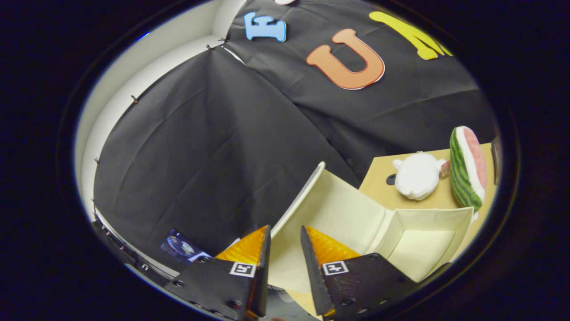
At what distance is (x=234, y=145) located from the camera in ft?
2.414

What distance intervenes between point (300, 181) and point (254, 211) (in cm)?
33.9

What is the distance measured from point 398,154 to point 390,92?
0.368 meters

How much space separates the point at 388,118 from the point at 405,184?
0.372 m

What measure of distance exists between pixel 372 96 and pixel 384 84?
0.102 metres

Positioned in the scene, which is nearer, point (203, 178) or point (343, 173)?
point (203, 178)

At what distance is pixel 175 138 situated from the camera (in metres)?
0.607

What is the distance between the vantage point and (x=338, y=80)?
53.3 cm

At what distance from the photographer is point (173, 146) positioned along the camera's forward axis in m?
0.602

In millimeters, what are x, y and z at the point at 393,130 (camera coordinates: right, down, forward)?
(489, -172, 520)

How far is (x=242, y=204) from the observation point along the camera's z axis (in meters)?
0.758

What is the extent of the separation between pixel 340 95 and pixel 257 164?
0.600m

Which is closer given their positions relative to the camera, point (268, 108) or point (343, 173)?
point (268, 108)

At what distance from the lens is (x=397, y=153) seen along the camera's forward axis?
0.582m

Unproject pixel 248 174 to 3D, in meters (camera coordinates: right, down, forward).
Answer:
(-0.223, 0.072, 0.764)

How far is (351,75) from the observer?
47.1 centimetres

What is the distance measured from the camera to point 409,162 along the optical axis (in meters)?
0.321

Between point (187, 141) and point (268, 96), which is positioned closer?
point (187, 141)

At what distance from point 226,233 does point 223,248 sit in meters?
0.153

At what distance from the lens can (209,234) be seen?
0.677 m

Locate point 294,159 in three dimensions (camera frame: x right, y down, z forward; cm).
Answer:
(2.9, -2.1, 80.6)
